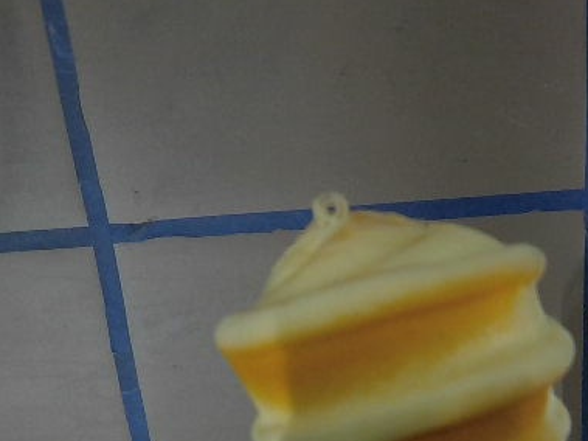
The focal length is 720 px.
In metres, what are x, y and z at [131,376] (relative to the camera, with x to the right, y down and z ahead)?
(-0.084, 0.081, 0.381)

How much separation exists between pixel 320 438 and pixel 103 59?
26.9 centimetres

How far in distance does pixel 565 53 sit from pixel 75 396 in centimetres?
29.7

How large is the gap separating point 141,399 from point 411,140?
0.637 ft

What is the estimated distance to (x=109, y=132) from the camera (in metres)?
0.349

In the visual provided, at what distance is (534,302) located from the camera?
0.116 meters

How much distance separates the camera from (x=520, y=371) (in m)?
0.110

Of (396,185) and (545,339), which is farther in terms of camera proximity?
(396,185)

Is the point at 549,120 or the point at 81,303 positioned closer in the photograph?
the point at 549,120

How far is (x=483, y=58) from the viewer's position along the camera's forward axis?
0.320 m

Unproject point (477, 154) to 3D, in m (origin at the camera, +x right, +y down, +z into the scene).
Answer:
(0.085, -0.031, 0.331)

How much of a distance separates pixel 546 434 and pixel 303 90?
0.243 metres

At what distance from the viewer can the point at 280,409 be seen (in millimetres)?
114

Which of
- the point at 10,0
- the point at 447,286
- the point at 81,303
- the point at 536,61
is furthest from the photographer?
the point at 81,303

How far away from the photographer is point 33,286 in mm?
374

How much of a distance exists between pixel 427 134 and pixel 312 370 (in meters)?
0.236

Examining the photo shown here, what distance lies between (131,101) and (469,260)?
26.0 cm

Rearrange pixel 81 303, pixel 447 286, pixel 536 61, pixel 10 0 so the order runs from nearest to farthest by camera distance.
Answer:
1. pixel 447 286
2. pixel 536 61
3. pixel 10 0
4. pixel 81 303

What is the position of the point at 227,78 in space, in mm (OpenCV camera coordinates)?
(-30, -64, 336)

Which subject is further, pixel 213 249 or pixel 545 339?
pixel 213 249

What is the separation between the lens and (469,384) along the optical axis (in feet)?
0.360

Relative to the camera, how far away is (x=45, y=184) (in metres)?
0.359

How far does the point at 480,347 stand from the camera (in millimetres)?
112
